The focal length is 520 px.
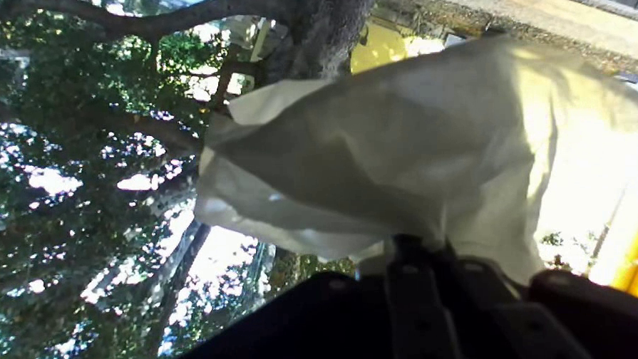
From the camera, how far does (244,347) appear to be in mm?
99

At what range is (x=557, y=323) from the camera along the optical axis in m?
0.095

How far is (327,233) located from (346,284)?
34mm

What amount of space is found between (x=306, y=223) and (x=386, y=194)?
0.025 meters

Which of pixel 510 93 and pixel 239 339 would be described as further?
pixel 510 93

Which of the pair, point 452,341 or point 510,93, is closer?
point 452,341

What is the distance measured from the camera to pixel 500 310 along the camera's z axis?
0.099 metres

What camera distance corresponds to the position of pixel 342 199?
0.480 ft

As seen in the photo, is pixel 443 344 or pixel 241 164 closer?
pixel 443 344

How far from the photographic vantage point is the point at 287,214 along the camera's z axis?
0.499 feet

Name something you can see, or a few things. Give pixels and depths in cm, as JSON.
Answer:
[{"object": "paper towel", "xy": [410, 150], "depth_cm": 14.0}]

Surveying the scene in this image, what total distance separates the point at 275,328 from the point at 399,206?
5.4cm

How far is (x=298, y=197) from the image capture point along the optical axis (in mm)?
149

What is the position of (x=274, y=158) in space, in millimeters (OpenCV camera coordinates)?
(-13, -6, 148)

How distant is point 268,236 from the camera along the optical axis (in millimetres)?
157

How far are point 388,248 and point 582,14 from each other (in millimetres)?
5297

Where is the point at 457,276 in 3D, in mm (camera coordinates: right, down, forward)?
(32, 23, 123)

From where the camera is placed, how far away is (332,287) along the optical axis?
0.391 feet
